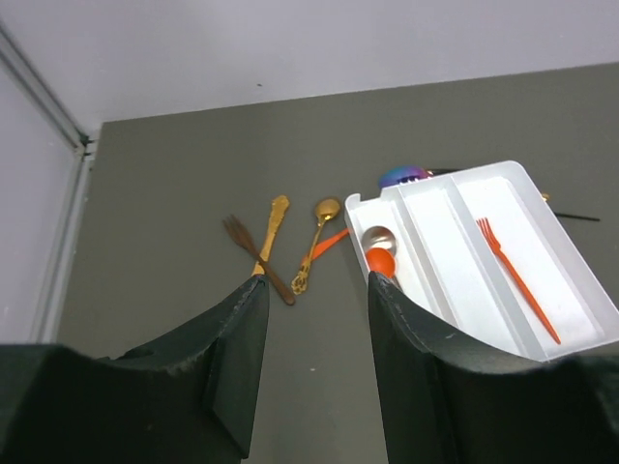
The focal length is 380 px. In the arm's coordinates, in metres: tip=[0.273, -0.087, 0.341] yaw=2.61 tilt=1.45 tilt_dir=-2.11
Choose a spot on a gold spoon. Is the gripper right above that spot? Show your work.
Gold spoon: pixel (327, 208)
Going straight down, the gripper lands at: (324, 409)
Offset right in the picture ≈ 0.008 m
Offset up in the picture ≈ 0.267 m
Picture right, in the arm's axes = (cos(yaw), sin(yaw)) = (cos(2.61), sin(2.61)) = (-0.862, 0.507)
Picture up, in the arm's axes = (-sin(yaw), cos(yaw)) = (-0.507, -0.862)
Move = offset right * picture right + offset up * picture up = 0.008 * (-0.862, 0.507) + 0.267 * (-0.507, -0.862) = (-0.142, -0.226) m
New position = tip + move = (0.273, -0.087) + (-0.142, -0.226) = (0.131, -0.313) m
Distance to move = sqrt((-0.142)^2 + (-0.226)^2) = 0.267 m
Lined up (within 0.02 m)? 0.267 >= 0.02, so no
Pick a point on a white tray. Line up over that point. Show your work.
White tray: pixel (450, 273)
Going straight down, the gripper lands at: (324, 409)
Offset right in the picture ≈ 0.168 m
Offset up in the picture ≈ 0.164 m
Picture right, in the arm's axes = (cos(yaw), sin(yaw)) = (cos(2.61), sin(2.61)) = (-0.862, 0.507)
Picture up, in the arm's axes = (-sin(yaw), cos(yaw)) = (-0.507, -0.862)
Move = offset right * picture right + offset up * picture up = 0.168 * (-0.862, 0.507) + 0.164 * (-0.507, -0.862) = (-0.228, -0.056) m
New position = tip + move = (0.273, -0.087) + (-0.228, -0.056) = (0.045, -0.143) m
Distance to move = sqrt((-0.228)^2 + (-0.056)^2) = 0.235 m
Lined up already (within 0.02 m)? 0.235 >= 0.02, so no
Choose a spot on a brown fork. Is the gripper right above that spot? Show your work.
Brown fork: pixel (239, 234)
Going straight down, the gripper lands at: (324, 409)
Offset right in the picture ≈ -0.119 m
Offset up in the picture ≈ 0.228 m
Picture right, in the arm's axes = (cos(yaw), sin(yaw)) = (cos(2.61), sin(2.61)) = (-0.862, 0.507)
Picture up, in the arm's axes = (-sin(yaw), cos(yaw)) = (-0.507, -0.862)
Move = offset right * picture right + offset up * picture up = -0.119 * (-0.862, 0.507) + 0.228 * (-0.507, -0.862) = (-0.013, -0.257) m
New position = tip + move = (0.273, -0.087) + (-0.013, -0.257) = (0.260, -0.344) m
Distance to move = sqrt((-0.013)^2 + (-0.257)^2) = 0.257 m
Lined up (within 0.02 m)? 0.257 >= 0.02, so no
